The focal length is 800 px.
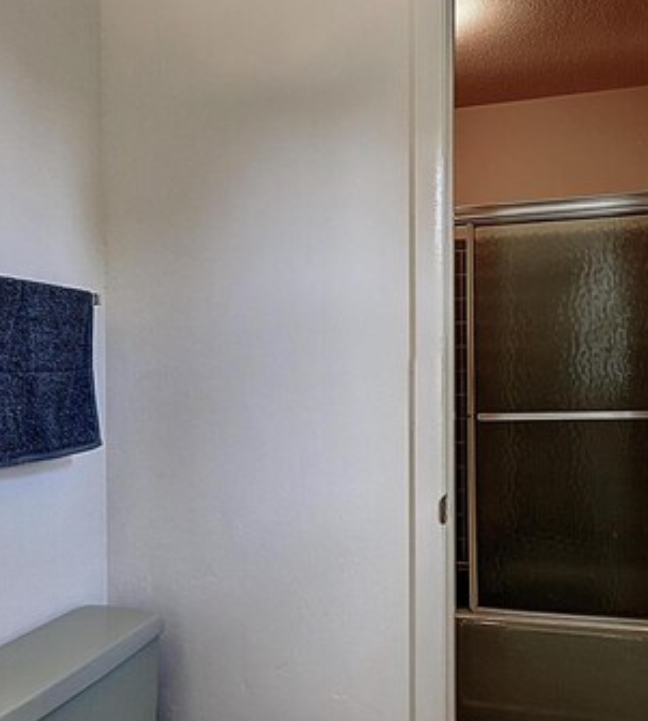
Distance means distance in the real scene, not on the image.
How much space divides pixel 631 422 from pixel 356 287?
1.57 metres

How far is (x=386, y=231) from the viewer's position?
1.62 m

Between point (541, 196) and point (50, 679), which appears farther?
point (541, 196)

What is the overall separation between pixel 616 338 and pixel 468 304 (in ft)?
1.76

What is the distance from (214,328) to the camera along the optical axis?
1733 millimetres

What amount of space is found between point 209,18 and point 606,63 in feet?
6.68

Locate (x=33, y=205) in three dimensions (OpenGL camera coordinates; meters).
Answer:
(-0.57, 0.30, -1.56)

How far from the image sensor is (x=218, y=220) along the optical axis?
68.0 inches

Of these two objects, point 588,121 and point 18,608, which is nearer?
point 18,608

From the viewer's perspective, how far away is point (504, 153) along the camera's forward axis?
363 centimetres

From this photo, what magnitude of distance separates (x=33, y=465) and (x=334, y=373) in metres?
0.62

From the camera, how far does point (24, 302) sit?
1.44 meters

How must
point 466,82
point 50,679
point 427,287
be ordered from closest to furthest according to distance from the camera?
point 50,679
point 427,287
point 466,82

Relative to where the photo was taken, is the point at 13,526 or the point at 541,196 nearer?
the point at 13,526

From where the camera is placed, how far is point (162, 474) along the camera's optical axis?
1770mm

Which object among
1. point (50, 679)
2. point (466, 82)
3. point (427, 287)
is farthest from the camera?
point (466, 82)

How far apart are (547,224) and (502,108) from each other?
980 millimetres

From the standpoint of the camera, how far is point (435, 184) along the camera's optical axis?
62.4 inches

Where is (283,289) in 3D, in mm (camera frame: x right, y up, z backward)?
(-86, 151, -1686)

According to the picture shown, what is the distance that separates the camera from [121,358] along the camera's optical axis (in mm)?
1793

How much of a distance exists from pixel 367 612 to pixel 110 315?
0.85 metres

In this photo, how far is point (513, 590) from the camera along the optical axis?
9.48 ft

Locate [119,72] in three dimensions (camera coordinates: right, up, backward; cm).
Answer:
(-46, 65, -179)
